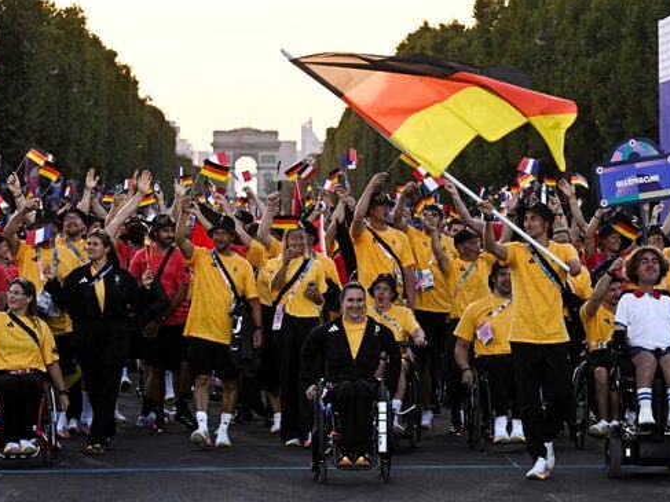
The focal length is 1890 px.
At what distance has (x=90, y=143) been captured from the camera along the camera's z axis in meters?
75.0

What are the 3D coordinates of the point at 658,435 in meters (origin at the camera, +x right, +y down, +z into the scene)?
(2.08, 1.18, 12.15)

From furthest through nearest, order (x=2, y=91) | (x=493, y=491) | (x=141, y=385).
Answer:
(x=2, y=91), (x=141, y=385), (x=493, y=491)

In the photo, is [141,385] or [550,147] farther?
[141,385]

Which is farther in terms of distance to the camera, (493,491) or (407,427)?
(407,427)

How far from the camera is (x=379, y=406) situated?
1217cm

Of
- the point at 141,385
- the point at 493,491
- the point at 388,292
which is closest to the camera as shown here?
the point at 493,491

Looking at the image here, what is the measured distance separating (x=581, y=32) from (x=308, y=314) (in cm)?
4468

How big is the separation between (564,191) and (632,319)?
3.85 feet

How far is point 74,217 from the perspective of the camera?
15.7m

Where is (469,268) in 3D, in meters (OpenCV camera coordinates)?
(1.12, 0.15, 15.68)

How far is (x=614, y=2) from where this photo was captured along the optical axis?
188 ft

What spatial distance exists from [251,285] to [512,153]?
49083 mm

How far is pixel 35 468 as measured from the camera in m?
13.1

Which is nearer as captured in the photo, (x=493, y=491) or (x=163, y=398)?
(x=493, y=491)

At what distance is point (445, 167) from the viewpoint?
42.2 ft

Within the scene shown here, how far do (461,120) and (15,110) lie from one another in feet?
152

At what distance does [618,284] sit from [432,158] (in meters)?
2.30

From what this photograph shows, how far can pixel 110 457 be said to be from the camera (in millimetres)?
13790

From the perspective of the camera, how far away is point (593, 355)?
13.9 metres

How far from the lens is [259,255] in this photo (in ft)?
54.2

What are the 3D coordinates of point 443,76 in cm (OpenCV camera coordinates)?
(78, -125, 1355)

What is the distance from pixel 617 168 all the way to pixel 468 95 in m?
3.82
